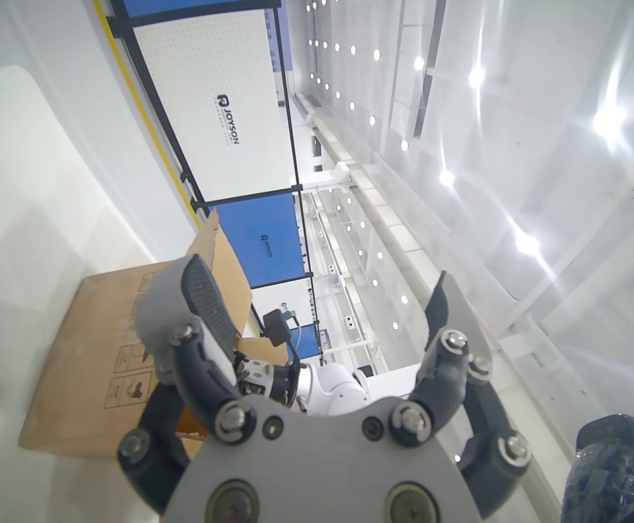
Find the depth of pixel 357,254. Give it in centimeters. 818 cm
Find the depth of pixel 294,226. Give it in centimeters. 289 cm
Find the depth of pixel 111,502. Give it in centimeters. 30 cm
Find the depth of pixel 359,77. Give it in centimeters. 686 cm
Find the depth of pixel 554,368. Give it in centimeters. 393 cm
